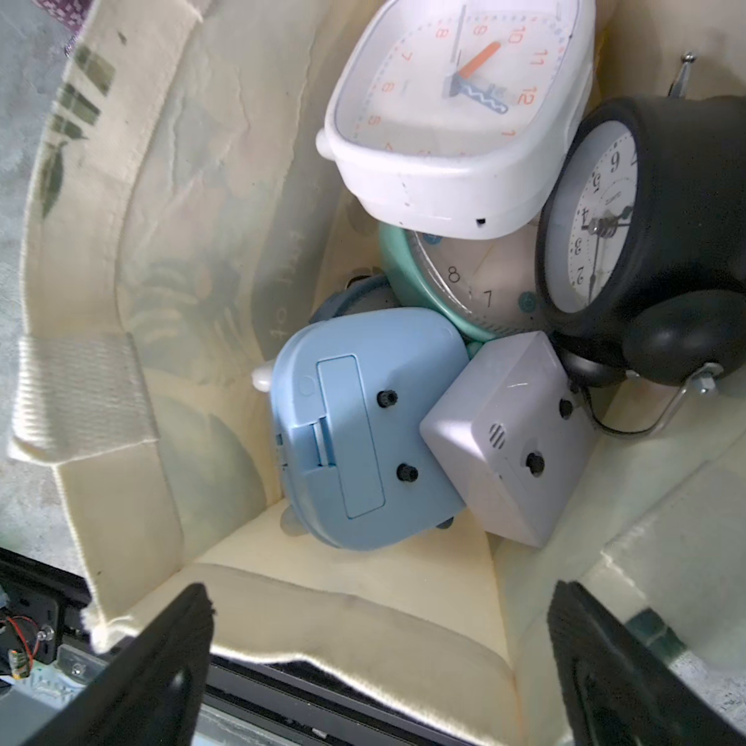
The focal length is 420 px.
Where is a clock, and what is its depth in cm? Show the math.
Pixel: (464, 84)
Opposite edges: (325, 119), (580, 119)
Size in pixels = 580 - 325 = 255 px
True size ~ 9.3 cm
Distance = focal length * true size / size in pixels = 420 * 9.3 / 255 = 15.3 cm
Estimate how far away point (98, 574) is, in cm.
12.0
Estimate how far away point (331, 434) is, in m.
0.157
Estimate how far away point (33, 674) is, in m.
0.454
